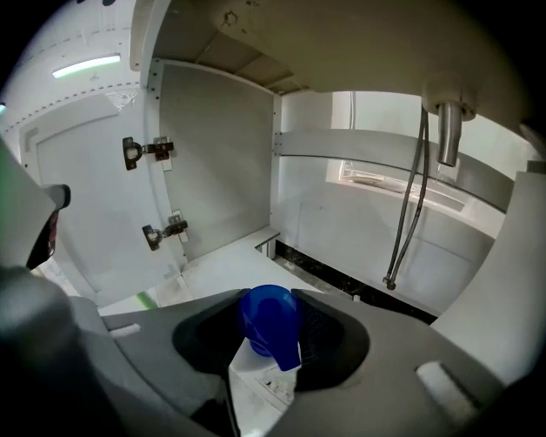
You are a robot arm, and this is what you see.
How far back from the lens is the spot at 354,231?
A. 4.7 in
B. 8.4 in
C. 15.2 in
C
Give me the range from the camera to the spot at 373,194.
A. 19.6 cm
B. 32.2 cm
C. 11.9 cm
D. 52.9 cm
B
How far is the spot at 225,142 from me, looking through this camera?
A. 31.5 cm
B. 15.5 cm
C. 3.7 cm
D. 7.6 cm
A
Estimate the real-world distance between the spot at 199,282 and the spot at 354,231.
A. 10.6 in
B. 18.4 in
B
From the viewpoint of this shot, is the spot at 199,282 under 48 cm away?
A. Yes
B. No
A
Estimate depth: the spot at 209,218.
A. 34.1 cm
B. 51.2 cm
A
